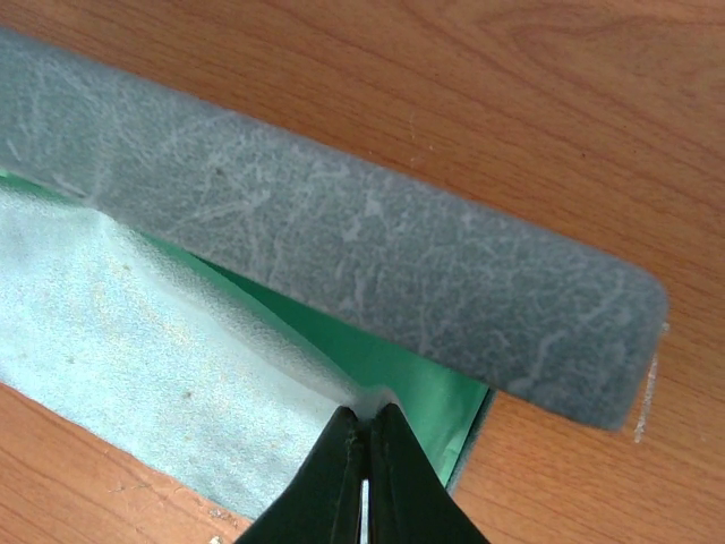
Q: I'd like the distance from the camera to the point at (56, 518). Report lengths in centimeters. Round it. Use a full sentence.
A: The camera sees the point at (56, 518) at a depth of 15cm.
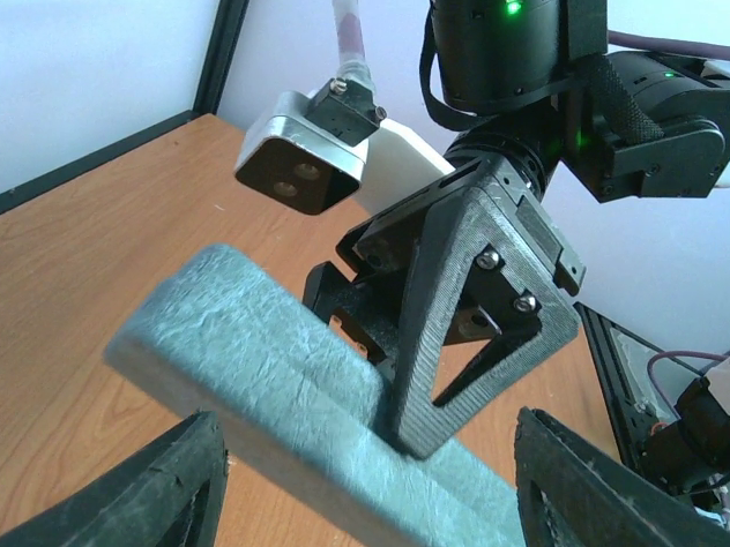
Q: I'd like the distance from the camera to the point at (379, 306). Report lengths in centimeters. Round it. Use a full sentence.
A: The camera sees the point at (379, 306) at a depth of 22cm.
